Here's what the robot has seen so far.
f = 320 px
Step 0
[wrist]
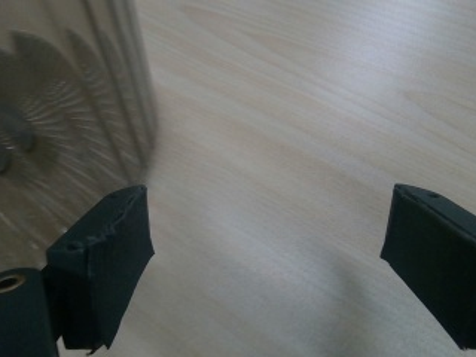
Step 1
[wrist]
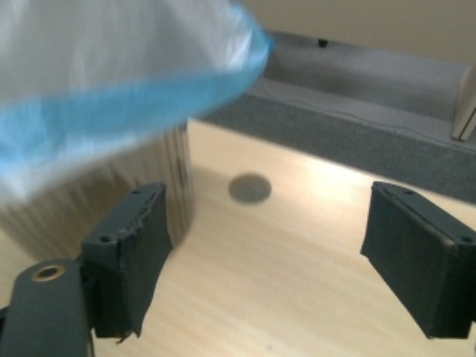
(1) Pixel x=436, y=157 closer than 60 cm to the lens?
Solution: no
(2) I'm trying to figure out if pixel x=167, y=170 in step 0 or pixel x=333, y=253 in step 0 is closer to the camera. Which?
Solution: pixel x=333, y=253 in step 0
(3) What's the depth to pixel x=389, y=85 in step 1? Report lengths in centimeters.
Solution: 177.6
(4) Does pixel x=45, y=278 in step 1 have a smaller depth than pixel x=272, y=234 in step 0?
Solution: yes
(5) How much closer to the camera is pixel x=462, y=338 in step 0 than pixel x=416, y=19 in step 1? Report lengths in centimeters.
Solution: 115.7
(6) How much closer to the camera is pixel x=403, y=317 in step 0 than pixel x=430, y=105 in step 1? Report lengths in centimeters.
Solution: 152.0
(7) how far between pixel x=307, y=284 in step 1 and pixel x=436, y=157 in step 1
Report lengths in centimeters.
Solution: 132.0
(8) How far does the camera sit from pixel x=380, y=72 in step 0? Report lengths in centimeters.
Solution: 17.4
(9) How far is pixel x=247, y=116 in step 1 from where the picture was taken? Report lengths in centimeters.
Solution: 158.3
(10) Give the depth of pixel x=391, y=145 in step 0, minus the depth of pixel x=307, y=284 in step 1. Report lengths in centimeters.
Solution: -13.9
